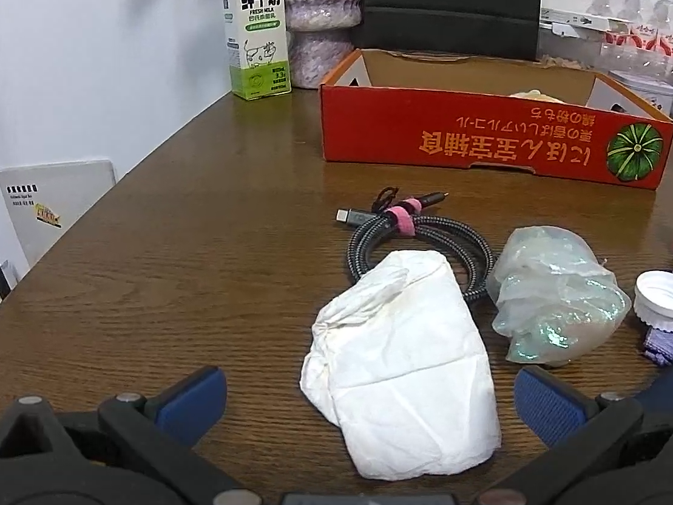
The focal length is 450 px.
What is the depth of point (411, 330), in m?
0.199
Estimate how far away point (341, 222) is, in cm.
31.7
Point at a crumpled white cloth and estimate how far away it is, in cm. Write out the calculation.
Location: (404, 370)
Opposite edges: (317, 408), (481, 339)
Apparent size = sqrt((481 - 317)^2 + (408 - 339)^2) = 178 px
Physical size: about 7.7 cm
Distance = focal length * physical size / apparent size = 450 * 7.7 / 178 = 19.5 cm
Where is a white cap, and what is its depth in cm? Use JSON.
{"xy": [667, 303], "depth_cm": 20.2}
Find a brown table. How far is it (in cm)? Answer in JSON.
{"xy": [179, 248], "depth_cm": 29.1}
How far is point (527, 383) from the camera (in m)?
0.128
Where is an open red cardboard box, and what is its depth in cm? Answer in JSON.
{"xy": [495, 138], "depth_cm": 37.1}
